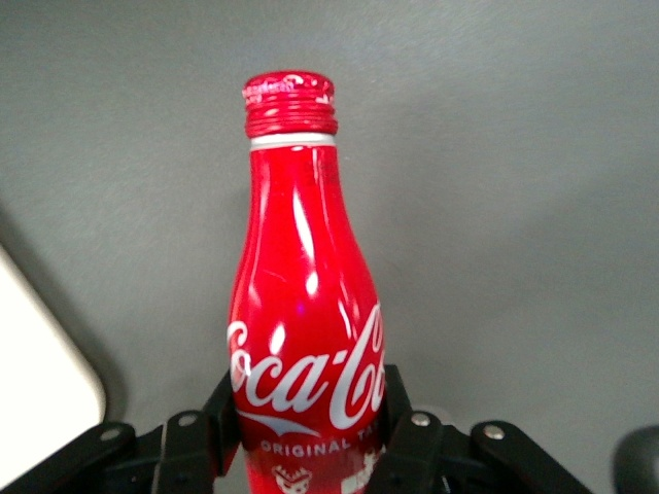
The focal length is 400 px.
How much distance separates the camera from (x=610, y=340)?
24.0cm

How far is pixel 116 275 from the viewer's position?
22.7cm

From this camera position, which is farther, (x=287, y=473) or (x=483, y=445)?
(x=287, y=473)

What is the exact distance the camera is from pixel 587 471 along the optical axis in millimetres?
255

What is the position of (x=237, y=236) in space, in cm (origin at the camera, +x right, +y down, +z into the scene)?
(-5.5, -0.6, 22.4)

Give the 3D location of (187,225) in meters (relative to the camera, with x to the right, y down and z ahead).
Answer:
(-0.082, -0.012, 0.223)

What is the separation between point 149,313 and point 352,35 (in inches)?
7.57

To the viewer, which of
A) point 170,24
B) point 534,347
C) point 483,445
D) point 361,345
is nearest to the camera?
point 483,445

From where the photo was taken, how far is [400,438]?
0.097 metres

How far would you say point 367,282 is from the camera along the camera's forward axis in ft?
0.403

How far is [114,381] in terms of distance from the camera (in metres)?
0.237

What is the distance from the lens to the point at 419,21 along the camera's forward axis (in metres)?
0.208

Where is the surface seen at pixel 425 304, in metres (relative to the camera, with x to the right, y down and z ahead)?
(0.054, 0.033, 0.233)

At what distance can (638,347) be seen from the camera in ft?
0.792

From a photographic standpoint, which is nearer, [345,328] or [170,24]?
[345,328]

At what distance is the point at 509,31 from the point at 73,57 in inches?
9.11

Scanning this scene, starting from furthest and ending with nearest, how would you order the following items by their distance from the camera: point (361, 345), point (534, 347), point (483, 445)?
point (534, 347) → point (361, 345) → point (483, 445)

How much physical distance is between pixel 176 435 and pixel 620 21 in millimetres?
279

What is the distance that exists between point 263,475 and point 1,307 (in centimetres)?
20.0

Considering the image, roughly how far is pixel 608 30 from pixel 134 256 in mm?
288

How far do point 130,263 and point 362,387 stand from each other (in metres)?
0.168

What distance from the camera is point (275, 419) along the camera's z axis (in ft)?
0.379

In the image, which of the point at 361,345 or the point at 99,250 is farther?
the point at 99,250
